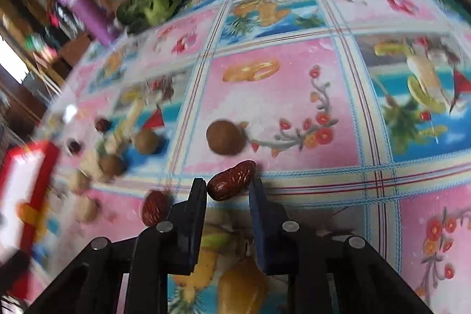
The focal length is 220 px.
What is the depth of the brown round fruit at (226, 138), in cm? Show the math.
Physical span ≈ 2.3 cm
Endpoints: (226, 120), (226, 155)
Apparent span = 155 − 120 = 35 px
Distance = focal length × physical span / apparent span = 220 × 2.3 / 35 = 14.5 cm
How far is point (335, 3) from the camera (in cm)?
21.0
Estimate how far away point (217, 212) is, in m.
0.133
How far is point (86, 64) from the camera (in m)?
0.481
